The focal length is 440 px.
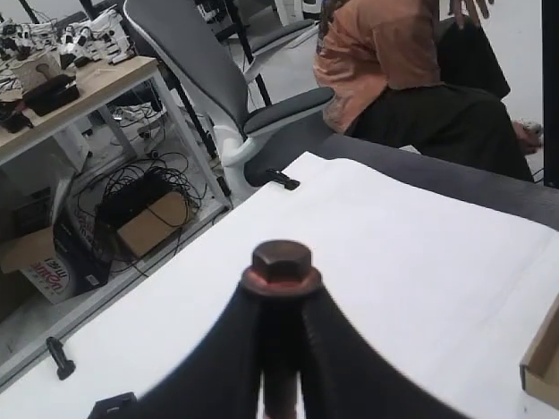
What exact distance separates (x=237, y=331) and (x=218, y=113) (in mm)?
995

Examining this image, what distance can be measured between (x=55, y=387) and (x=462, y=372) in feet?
1.54

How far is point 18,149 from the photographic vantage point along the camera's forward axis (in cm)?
148.1

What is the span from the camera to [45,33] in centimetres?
248.0

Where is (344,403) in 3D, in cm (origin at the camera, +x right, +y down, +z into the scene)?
(1.0, 2.8, 6.6)

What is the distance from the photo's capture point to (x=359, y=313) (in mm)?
485

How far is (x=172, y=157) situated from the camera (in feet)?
8.58

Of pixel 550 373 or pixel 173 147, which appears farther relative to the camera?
pixel 173 147

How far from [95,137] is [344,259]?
3.31 metres

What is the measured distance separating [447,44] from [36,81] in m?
1.46

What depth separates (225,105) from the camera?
3.425ft

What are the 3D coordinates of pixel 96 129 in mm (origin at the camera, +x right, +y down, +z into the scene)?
(-1465, -637, 3522)

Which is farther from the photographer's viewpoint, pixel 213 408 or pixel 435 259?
pixel 435 259

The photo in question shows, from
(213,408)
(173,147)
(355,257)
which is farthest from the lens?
(173,147)

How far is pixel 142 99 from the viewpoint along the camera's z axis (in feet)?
8.16

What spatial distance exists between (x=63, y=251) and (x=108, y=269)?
0.714 feet

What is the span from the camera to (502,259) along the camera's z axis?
47.5 cm

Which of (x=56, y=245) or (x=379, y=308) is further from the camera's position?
(x=56, y=245)

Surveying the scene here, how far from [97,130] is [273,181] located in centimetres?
316.5

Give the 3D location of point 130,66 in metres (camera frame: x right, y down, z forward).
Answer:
(-0.570, -0.546, 1.670)

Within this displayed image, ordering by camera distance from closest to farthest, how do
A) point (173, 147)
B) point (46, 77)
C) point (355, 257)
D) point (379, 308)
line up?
point (379, 308) < point (355, 257) < point (46, 77) < point (173, 147)

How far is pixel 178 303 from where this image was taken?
59.4cm

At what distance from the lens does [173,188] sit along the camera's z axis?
6.593 feet
